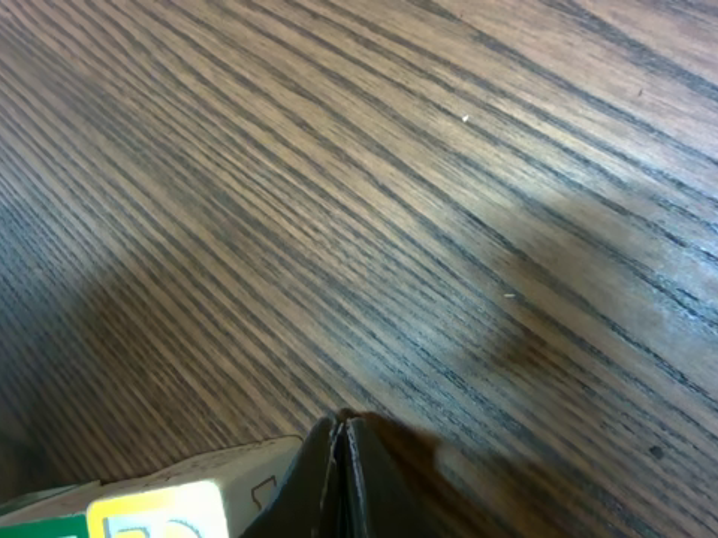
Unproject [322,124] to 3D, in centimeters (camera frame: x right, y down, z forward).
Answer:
(-0.8, -3.3, 10.9)

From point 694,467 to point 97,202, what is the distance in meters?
0.15

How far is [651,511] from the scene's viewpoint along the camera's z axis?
3.21 inches

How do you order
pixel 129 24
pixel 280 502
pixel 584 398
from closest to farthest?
pixel 280 502 → pixel 584 398 → pixel 129 24

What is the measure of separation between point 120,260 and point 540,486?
4.38 inches

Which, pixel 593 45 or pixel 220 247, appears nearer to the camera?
pixel 593 45

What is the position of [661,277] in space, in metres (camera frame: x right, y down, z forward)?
(0.051, 0.001, 0.084)

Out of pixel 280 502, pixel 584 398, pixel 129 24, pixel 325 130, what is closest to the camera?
pixel 280 502

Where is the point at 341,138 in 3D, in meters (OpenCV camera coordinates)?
(-0.004, -0.029, 0.107)

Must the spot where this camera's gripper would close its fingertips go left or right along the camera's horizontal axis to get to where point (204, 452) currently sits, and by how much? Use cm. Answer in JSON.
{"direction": "left", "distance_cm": 3.2}

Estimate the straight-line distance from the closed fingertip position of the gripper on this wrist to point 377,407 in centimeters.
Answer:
1.1

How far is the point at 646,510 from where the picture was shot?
82mm

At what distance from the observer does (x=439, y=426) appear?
0.10 m

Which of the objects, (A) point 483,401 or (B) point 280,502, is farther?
(A) point 483,401

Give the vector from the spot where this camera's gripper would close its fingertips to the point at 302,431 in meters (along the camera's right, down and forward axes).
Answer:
(-0.008, 0.001, 0.009)

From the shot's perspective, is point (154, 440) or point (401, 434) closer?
point (401, 434)

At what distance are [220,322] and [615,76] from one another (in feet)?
0.31

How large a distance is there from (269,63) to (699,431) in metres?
0.11

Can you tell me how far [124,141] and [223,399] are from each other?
0.247 ft

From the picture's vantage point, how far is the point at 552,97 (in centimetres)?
9.2

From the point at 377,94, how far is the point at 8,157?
0.12 meters

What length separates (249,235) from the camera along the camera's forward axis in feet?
0.37

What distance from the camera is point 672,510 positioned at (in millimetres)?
81

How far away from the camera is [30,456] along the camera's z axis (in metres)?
0.13

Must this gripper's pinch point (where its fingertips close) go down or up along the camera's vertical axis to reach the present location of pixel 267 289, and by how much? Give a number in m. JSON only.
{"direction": "up", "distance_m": 0.030}

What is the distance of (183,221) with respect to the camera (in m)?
0.12

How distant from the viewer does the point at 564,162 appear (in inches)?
3.58
